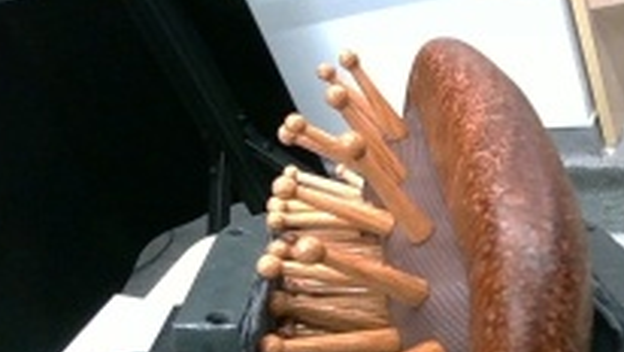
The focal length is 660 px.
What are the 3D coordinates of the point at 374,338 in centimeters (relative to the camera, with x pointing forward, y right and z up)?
(8.4, 0.8, -2.1)

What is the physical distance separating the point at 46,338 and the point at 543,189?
1503 millimetres

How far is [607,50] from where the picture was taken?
4.453 ft

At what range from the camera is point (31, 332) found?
1.384 metres

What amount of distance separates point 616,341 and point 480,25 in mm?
1381

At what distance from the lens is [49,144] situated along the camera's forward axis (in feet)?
4.570

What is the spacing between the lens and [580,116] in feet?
4.594

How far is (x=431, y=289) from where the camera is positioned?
0.083 meters

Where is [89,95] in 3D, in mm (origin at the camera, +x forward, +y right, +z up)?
(1450, -473, 169)

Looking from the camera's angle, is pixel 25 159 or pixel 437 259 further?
pixel 25 159

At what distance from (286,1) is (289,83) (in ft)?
0.774

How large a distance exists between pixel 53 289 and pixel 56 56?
48.8 centimetres

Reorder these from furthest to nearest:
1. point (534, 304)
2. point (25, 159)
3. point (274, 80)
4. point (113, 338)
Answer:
point (274, 80) > point (25, 159) > point (113, 338) > point (534, 304)

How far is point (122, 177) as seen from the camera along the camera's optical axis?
1518 millimetres

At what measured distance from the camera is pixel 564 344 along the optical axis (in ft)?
0.213

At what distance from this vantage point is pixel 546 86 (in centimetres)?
139.1

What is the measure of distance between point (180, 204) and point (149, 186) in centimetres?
10.0

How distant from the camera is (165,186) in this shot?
1.603 meters

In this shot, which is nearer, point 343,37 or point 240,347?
point 240,347

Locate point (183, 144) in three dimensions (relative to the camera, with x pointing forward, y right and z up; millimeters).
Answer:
(1624, -309, 75)

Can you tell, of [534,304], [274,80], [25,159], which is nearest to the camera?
[534,304]

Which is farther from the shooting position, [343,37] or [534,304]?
[343,37]

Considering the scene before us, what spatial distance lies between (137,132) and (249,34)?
0.350m
